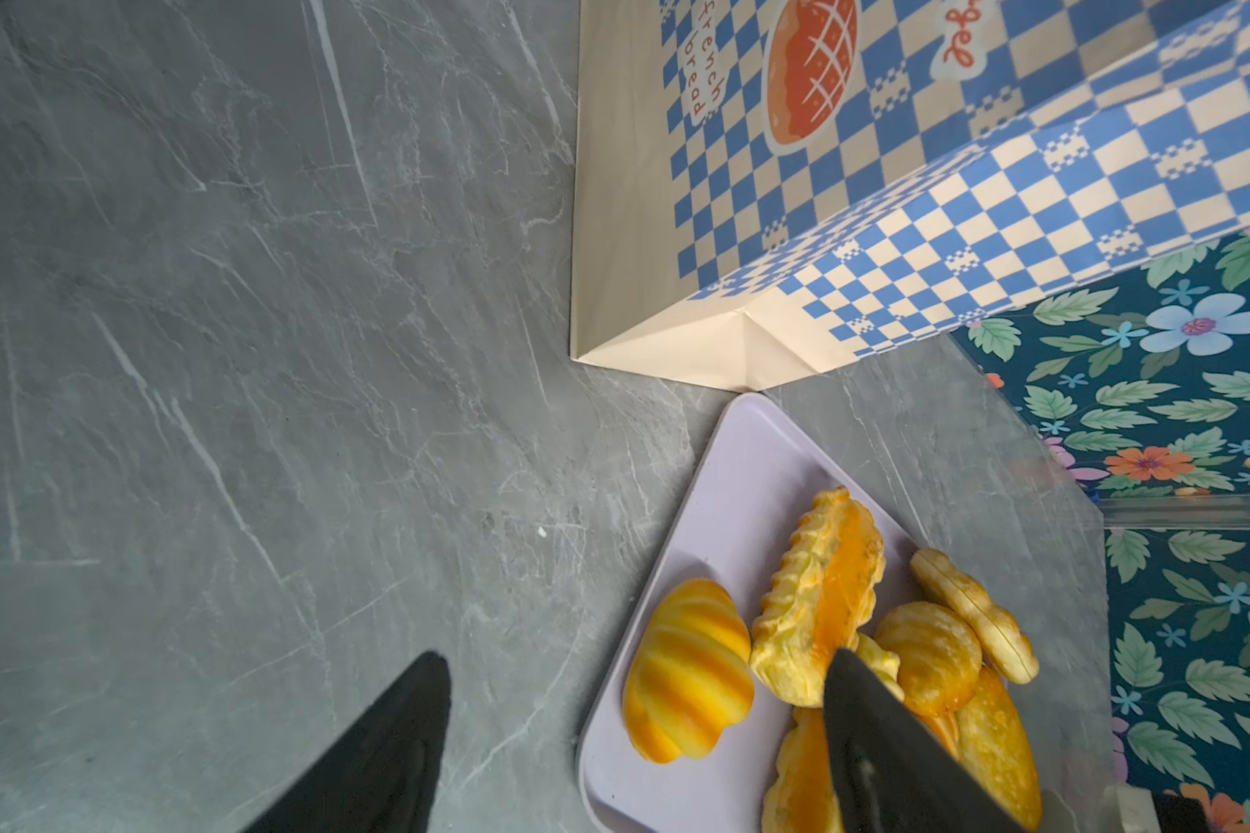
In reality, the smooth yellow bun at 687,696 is 65 millimetres wide.
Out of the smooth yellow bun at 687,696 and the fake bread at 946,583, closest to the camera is the smooth yellow bun.
